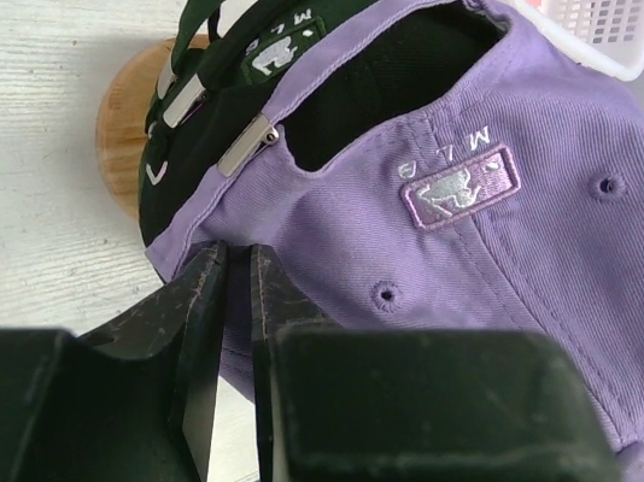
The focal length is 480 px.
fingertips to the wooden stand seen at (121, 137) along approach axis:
16 cm
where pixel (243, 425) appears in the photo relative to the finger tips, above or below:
below
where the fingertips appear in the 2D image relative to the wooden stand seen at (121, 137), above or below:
below
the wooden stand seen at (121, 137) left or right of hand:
left
